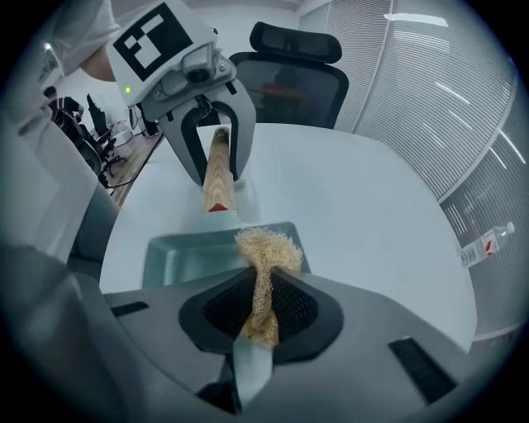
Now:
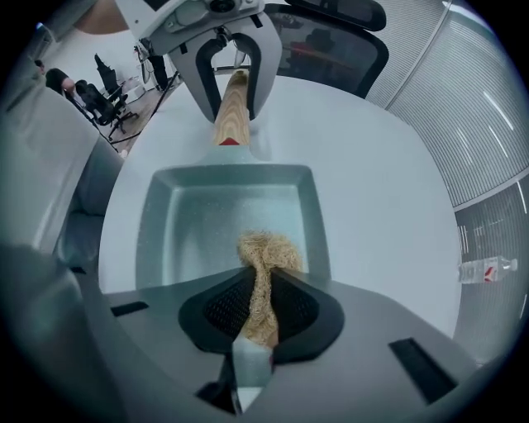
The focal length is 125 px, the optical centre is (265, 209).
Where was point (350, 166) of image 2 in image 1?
[331, 204]
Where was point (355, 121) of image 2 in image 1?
[331, 156]
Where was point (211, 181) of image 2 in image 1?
[204, 243]
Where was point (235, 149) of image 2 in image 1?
[223, 214]
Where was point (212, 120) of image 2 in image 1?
[200, 184]
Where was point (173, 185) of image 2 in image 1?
[169, 248]
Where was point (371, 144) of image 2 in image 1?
[348, 175]
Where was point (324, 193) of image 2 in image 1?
[311, 238]
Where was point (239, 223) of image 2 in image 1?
hidden
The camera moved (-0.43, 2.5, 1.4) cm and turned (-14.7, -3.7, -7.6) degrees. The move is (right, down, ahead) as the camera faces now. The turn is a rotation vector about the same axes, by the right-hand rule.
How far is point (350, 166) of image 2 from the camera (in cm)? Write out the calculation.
Match in image 1: (331, 204)
Lens distortion: too large to triangulate
Depth ≈ 16.2 cm
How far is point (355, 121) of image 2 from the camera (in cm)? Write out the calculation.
Match in image 1: (331, 156)
Lens distortion: too large to triangulate
Depth ≈ 20.9 cm
